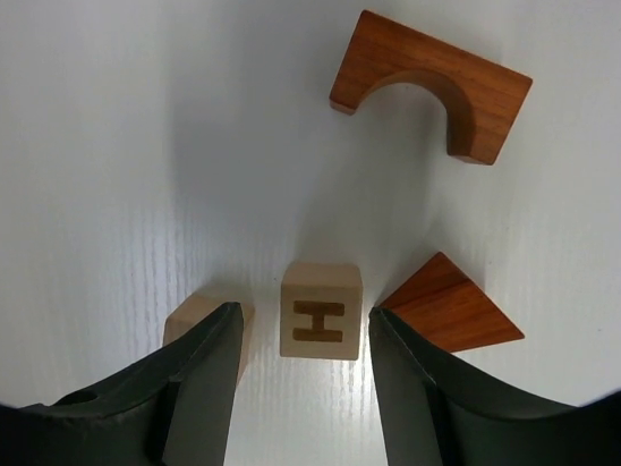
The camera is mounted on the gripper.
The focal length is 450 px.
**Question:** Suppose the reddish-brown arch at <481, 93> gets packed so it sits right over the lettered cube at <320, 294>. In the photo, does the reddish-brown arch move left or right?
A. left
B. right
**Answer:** A. left

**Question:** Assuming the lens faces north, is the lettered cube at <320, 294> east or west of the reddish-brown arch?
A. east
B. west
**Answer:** B. west

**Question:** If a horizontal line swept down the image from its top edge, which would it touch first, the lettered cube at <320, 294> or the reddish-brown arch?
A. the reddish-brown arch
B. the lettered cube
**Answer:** A. the reddish-brown arch

